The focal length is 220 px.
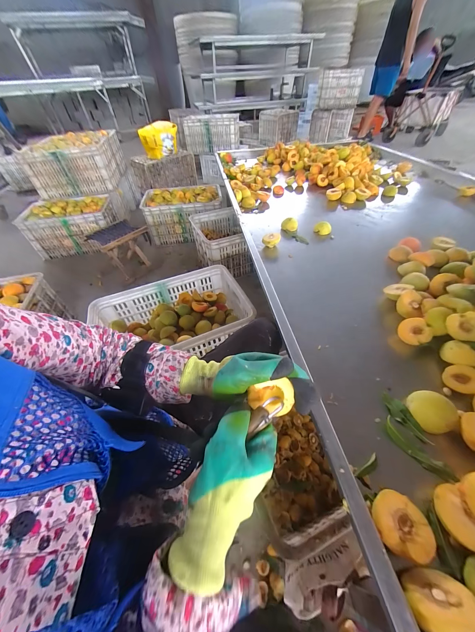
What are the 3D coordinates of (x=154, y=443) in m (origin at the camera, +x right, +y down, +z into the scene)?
(-0.120, 0.184, 0.322)

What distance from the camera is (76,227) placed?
1404 millimetres

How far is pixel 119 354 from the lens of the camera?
313 mm

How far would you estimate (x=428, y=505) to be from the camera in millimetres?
304

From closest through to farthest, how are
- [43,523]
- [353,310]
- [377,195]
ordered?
[43,523] → [353,310] → [377,195]

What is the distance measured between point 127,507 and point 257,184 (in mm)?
1307

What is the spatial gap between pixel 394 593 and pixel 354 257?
0.73 meters

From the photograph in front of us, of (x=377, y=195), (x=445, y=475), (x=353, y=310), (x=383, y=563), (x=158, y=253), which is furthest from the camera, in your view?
(x=158, y=253)

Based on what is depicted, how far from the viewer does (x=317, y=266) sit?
71.0 cm

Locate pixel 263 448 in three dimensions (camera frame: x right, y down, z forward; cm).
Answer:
(2.8, 14.1, 23.7)

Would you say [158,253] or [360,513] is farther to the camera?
[158,253]

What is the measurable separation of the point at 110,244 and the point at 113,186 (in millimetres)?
840

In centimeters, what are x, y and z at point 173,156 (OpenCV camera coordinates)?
(-55.8, -138.8, 193.3)

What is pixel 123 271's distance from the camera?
4.553 ft

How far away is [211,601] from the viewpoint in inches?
6.73

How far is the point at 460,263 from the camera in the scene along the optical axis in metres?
0.61

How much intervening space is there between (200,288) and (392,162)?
147.8 centimetres

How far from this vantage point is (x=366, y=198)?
1.02m

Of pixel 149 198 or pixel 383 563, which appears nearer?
pixel 383 563

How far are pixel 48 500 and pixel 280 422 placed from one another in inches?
25.32

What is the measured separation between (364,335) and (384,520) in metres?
0.34

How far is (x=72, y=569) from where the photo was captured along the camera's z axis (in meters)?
0.17

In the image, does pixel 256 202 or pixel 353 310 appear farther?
pixel 256 202
